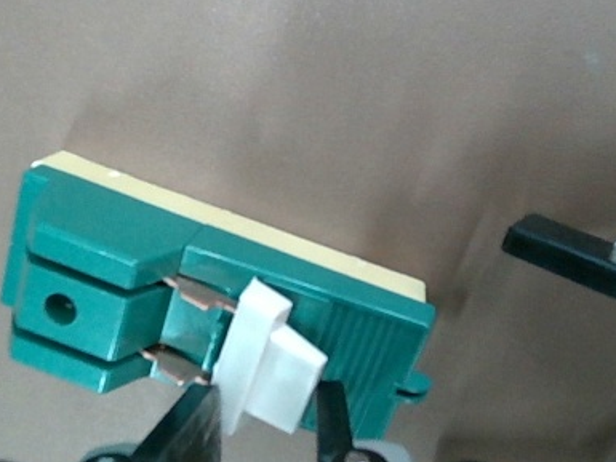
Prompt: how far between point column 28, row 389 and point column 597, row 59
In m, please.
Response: Approximately 0.208 m.

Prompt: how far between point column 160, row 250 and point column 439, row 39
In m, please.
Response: Approximately 0.090 m.

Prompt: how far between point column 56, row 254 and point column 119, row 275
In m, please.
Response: Approximately 0.016 m.

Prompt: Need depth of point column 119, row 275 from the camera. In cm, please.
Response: Approximately 14.8 cm.

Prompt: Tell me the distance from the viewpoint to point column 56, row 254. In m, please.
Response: Approximately 0.148 m.

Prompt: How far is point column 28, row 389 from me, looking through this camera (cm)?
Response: Approximately 21.8 cm.

